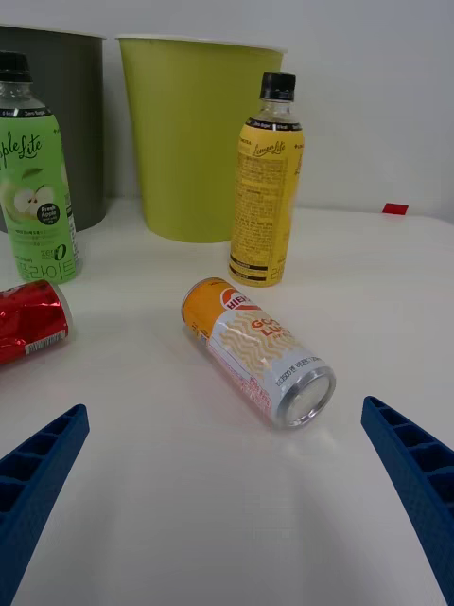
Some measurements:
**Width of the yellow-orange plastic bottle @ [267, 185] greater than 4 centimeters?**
Yes

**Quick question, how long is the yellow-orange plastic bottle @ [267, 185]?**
20.6 centimeters

